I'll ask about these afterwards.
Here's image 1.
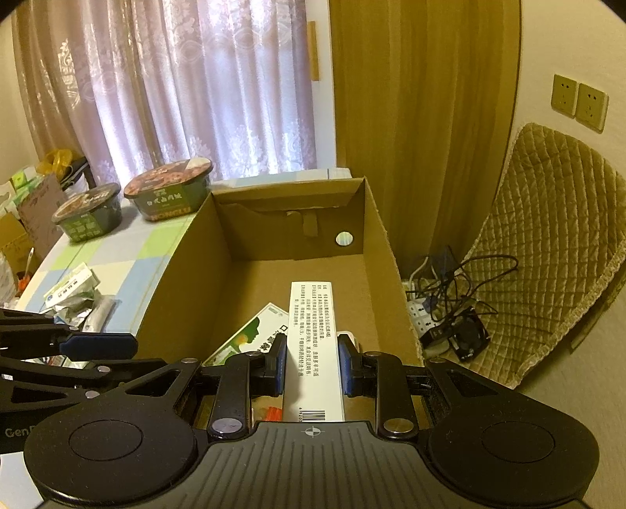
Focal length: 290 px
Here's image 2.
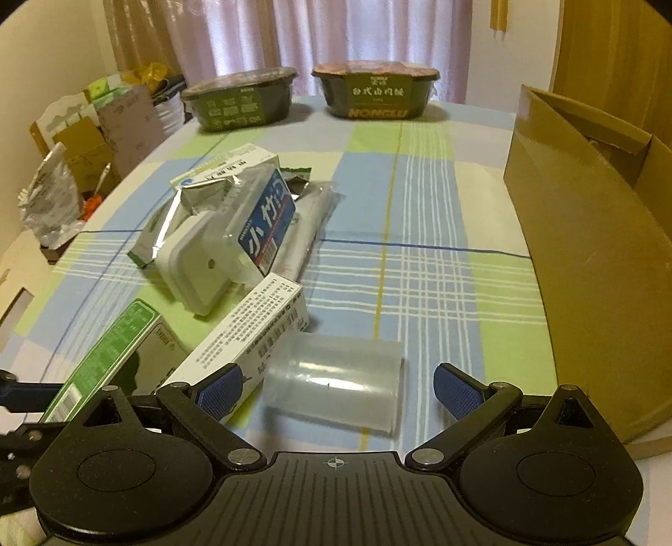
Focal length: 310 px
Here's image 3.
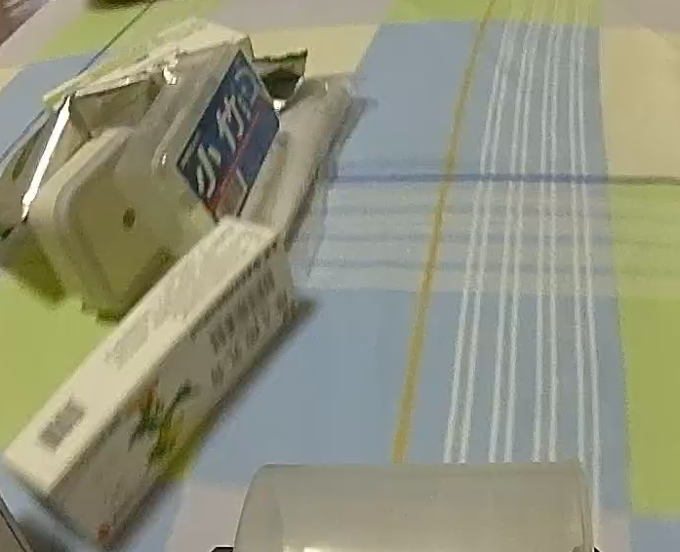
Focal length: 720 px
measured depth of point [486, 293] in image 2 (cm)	23.1
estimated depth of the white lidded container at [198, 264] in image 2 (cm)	20.9
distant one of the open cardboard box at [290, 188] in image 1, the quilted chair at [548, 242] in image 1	quilted chair
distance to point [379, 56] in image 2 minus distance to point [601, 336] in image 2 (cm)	100.1
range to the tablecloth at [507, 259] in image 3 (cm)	29.7
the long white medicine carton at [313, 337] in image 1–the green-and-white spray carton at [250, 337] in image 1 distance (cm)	20.9
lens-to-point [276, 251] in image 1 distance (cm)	44.7
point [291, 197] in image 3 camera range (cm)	33.7
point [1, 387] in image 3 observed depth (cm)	29.3
